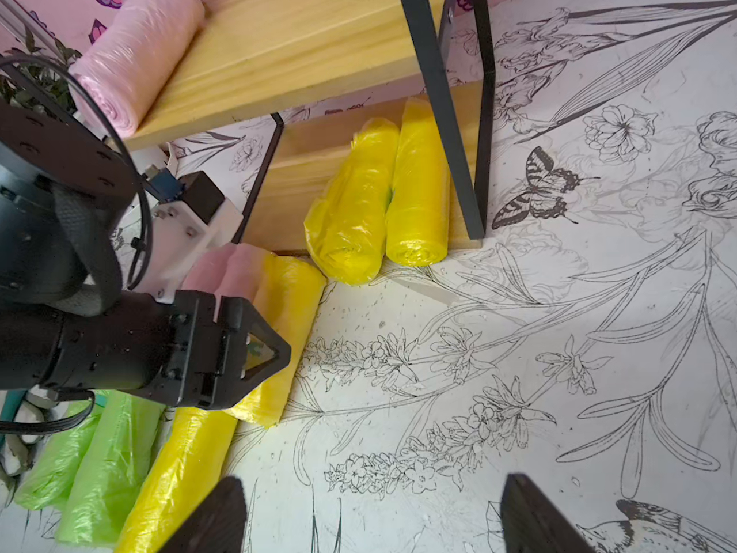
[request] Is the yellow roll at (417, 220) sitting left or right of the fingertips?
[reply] Right.
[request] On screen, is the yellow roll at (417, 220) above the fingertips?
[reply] Yes.
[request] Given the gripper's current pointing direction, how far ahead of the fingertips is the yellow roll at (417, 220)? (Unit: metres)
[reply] 0.239 metres.
